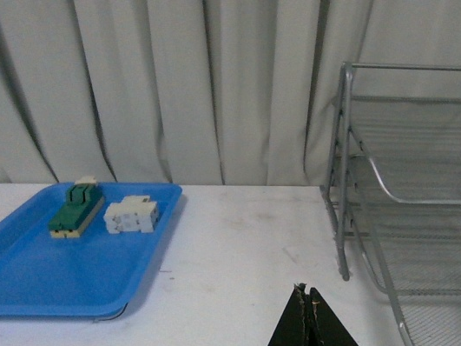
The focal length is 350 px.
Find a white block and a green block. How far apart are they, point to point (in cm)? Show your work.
White block: at (131, 215), depth ~ 55.0 cm
Green block: at (76, 209), depth ~ 57.2 cm
Gap in the image plane ~ 10.1 cm
Depth gap = 57.2 - 55.0 = 2.2 cm
Total distance = sqrt(gap in the image plane**2 + depth gap**2) = sqrt(10.1**2 + 2.2**2) = 10.3 cm
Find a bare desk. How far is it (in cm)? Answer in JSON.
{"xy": [244, 262], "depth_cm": 50.8}
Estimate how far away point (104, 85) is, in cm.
58.7
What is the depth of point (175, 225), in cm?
58.8
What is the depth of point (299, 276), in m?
0.483
